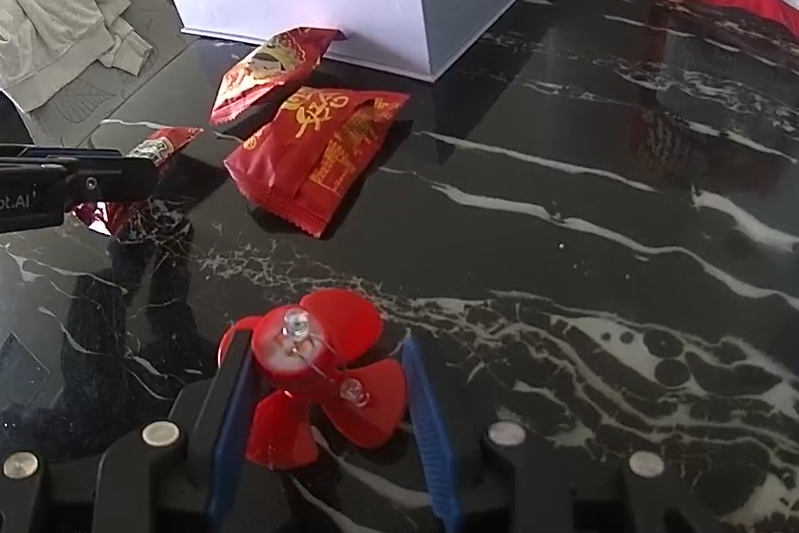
**Quick check: width of the large red snack bag seen at (297, 166)?**
1.6 inches.

**Which one is less deep in the scene, the small red fan-shaped toy or the large red snack bag seen at (297, 166)?**
The small red fan-shaped toy.

